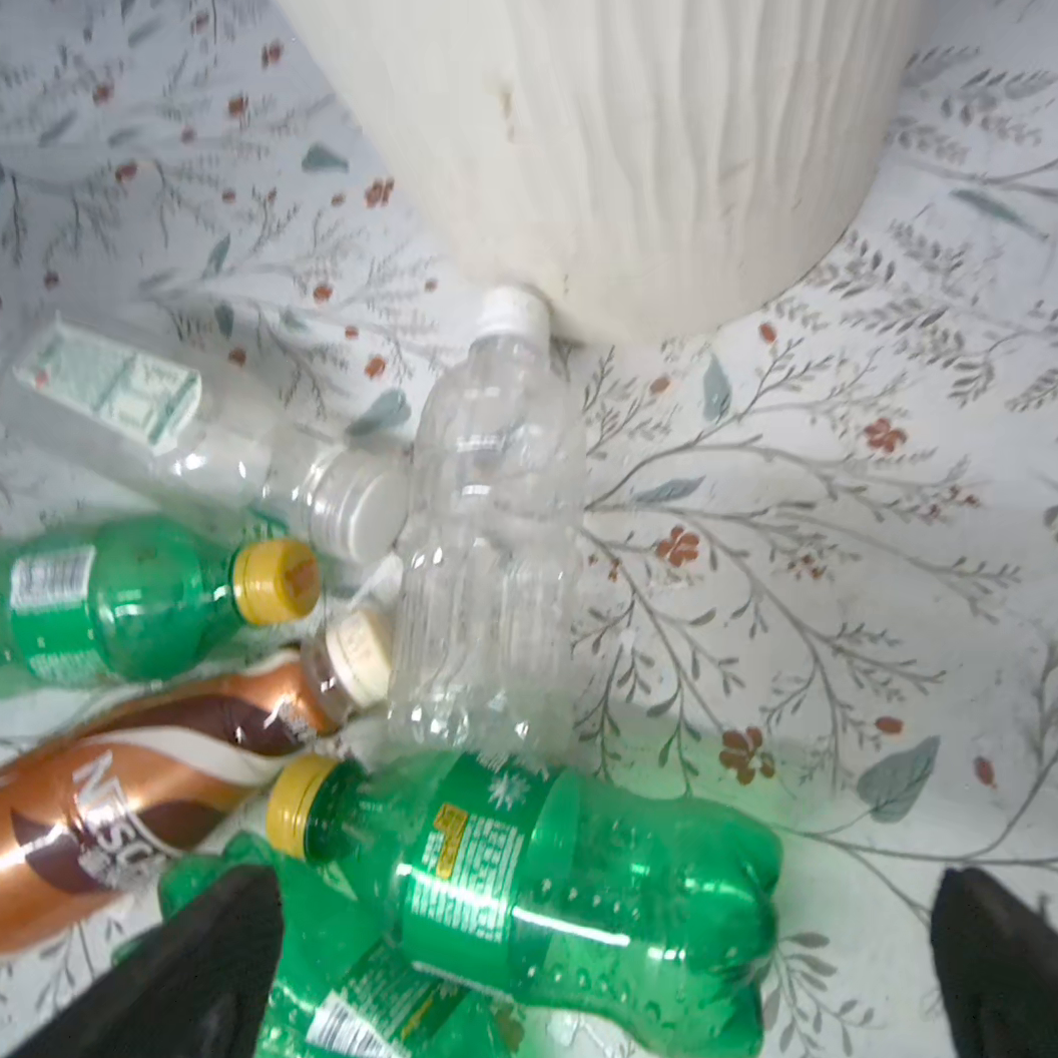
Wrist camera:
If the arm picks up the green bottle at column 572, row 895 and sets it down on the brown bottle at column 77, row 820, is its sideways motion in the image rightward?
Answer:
no
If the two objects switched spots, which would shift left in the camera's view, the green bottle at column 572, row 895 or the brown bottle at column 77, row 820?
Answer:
the green bottle
